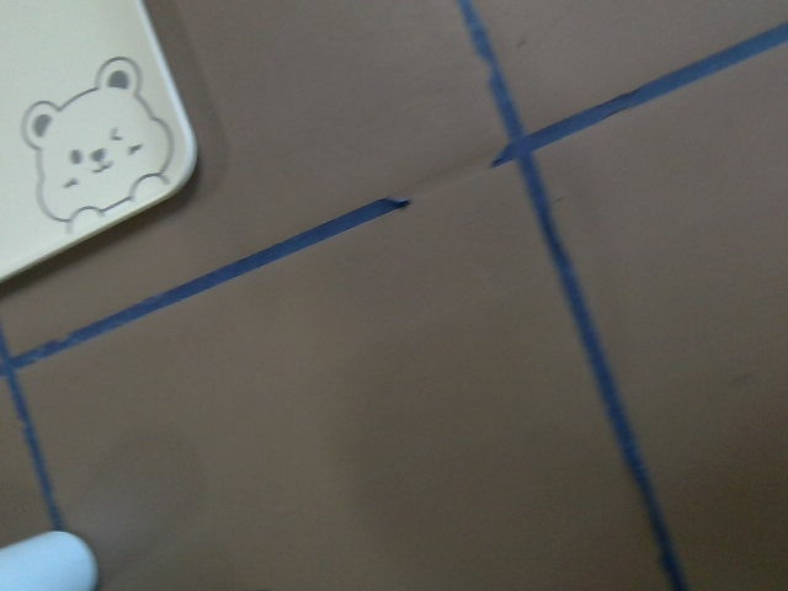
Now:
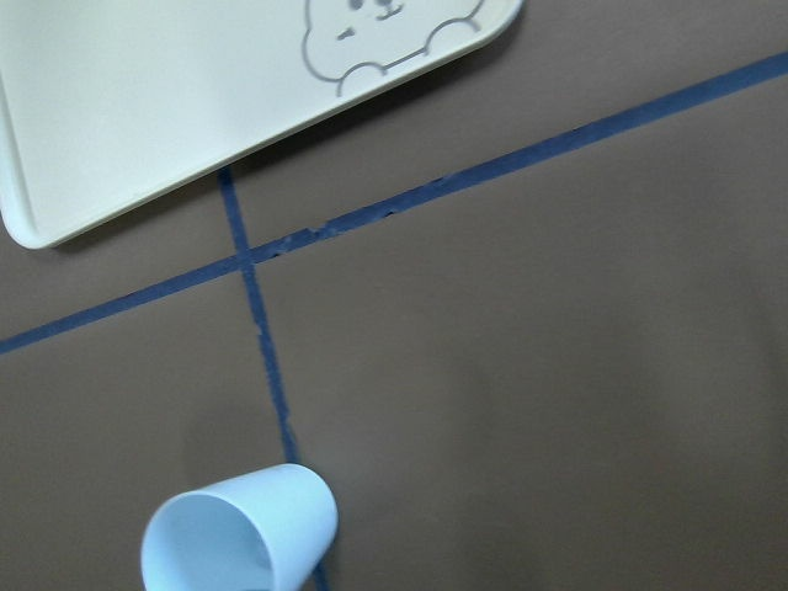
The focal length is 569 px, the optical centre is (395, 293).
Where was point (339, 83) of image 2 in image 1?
[68, 222]
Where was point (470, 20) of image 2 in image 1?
[161, 175]
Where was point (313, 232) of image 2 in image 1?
[59, 342]
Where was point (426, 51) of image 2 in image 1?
[132, 198]
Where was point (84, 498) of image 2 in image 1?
out of view
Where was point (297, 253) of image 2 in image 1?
[48, 359]
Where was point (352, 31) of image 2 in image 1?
[75, 181]
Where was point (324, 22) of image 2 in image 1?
[54, 173]
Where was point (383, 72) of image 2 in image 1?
[101, 214]
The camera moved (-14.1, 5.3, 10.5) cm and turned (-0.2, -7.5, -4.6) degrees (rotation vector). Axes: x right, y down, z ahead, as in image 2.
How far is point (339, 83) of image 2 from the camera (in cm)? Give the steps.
Same point in image 1: (68, 222)
Lens distortion: small
With the camera's turn undone = (68, 222) rotated by (0.2, 7.5, 4.6) degrees = (167, 203)
Parallax in x = 167 − 339 = -172 px
Pixels from centre = 167 − 395 = -228 px
Depth = (focal length × move right − pixels from centre × move ahead) ÷ parallax = (569 × (-14.1) − (-228) × 10.5) ÷ (-172) = (-8022.9 − (-2394)) ÷ (-172) = -5628.9 ÷ (-172) = 32.7 cm
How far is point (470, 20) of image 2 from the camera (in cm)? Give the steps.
Same point in image 1: (161, 175)
Lens distortion: small
With the camera's turn undone = (161, 175) rotated by (0.2, 7.5, 4.6) degrees = (254, 163)
Parallax in x = 254 − 470 = -216 px
Pixels from centre = 254 − 395 = -141 px
Depth = (focal length × move right − pixels from centre × move ahead) ÷ parallax = (569 × (-14.1) − (-141) × 10.5) ÷ (-216) = (-8022.9 − (-1480.5)) ÷ (-216) = -6542.4 ÷ (-216) = 30.3 cm
